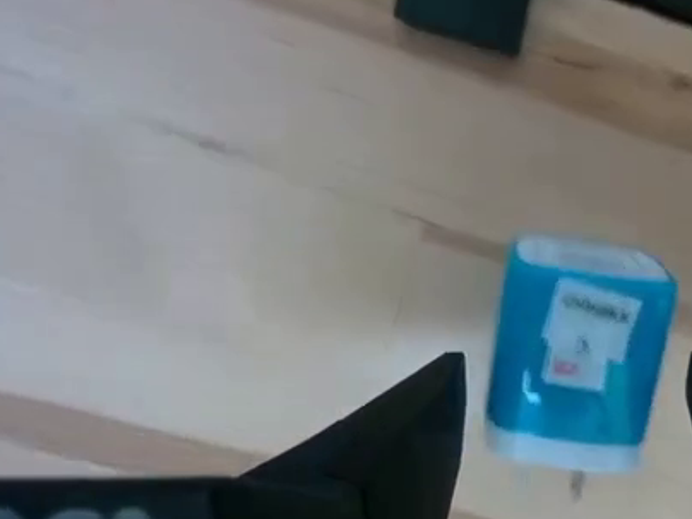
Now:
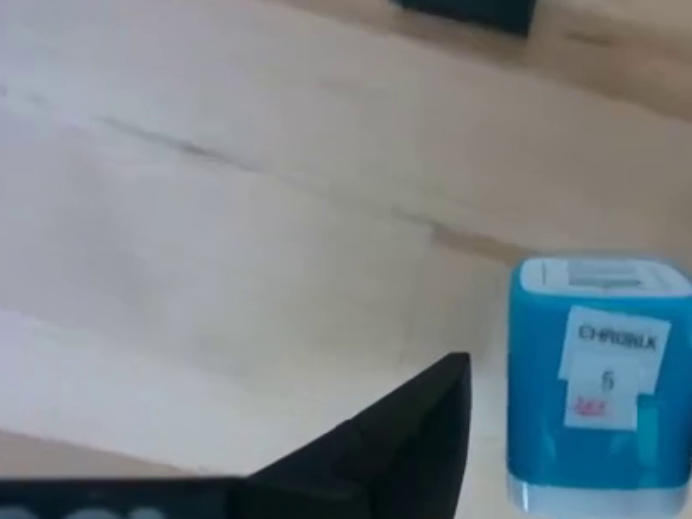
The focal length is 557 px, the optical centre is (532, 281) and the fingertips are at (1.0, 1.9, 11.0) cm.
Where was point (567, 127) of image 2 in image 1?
[549, 140]
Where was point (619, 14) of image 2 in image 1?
[598, 43]
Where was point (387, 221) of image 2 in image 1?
[380, 215]
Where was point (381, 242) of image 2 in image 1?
[372, 233]
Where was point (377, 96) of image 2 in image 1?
[379, 104]
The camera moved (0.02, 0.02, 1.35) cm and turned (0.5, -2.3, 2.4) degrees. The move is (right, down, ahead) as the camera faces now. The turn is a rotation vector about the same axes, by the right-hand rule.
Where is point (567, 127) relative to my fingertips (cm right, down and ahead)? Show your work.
Match in image 1: (549, 140)
Lens distortion: small
With the camera's turn undone = (549, 140) rotated by (-0.5, 2.3, -2.4) degrees = (566, 144)
Parallax in y = 144 - 127 = 17 px
Pixels from centre = 144 - 281 = -137 px
Depth = (focal length · move down - pixels from centre · move ahead) / parallax = (557 · 0.02 - (-137) · 1.35) / 17 = (11.14 - (-184.95)) / 17 = 196.09 / 17 = 11.5 cm
Right of the camera = (x - centre x) · depth / focal length = (567 - 532) · 11.5 / 557 = 0.7 cm
Down from the camera = (y - centre y) · depth / focal length = (127 - 281) · 11.5 / 557 = -3.2 cm
From the fingertips = (right, down, depth) - fingertips = (0.7, -3.2, 11.5) - (1.0, 1.9, 11.0) = (-0.3, -5.1, 0.5) cm
Between the fingers? no
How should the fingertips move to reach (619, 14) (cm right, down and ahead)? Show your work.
Match in image 1: (598, 43)
Lens distortion: small
With the camera's turn undone = (598, 43) rotated by (-0.5, 2.3, -2.4) degrees = (611, 44)
Parallax in y = 44 - 14 = 30 px
Pixels from centre = 44 - 281 = -237 px
Depth = (focal length · move down - pixels from centre · move ahead) / parallax = (557 · 0.02 - (-237) · 1.35) / 30 = (11.14 - (-319.95)) / 30 = 331.09 / 30 = 11.0 cm
Right of the camera = (x - centre x) · depth / focal length = (619 - 532) · 11.0 / 557 = 1.7 cm
Down from the camera = (y - centre y) · depth / focal length = (14 - 281) · 11.0 / 557 = -5.3 cm
From the fingertips = (right, down, depth) - fingertips = (1.7, -5.3, 11.0) - (1.0, 1.9, 11.0) = (0.7, -7.2, 0.0) cm
Between the fingers? no
